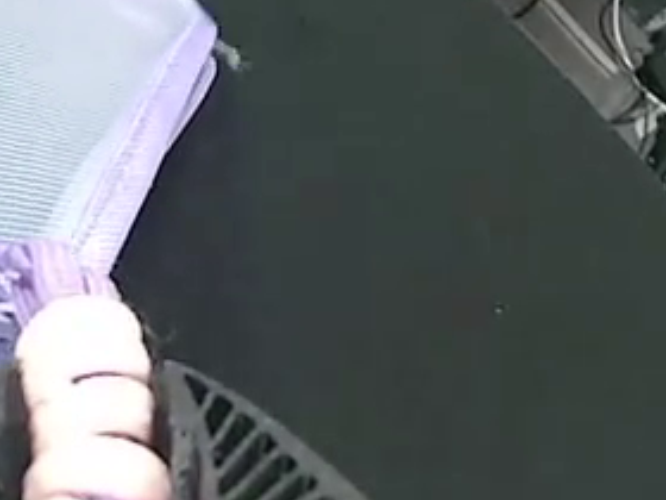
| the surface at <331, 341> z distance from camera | 0.331 metres. |
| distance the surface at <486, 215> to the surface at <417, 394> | 0.071 metres. |
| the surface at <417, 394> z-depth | 0.339 metres. |
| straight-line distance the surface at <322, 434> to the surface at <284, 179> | 0.081 metres. |
